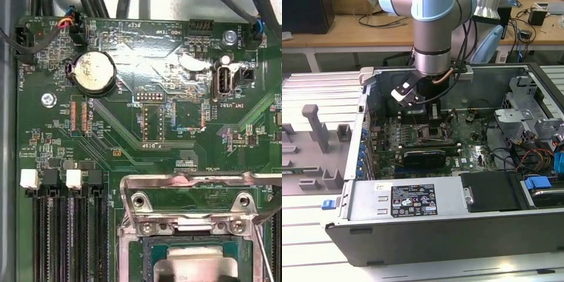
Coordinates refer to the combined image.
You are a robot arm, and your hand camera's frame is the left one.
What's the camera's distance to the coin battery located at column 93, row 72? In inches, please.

Around 6.3 in.

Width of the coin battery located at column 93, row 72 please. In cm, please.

I'd estimate 2.2 cm.

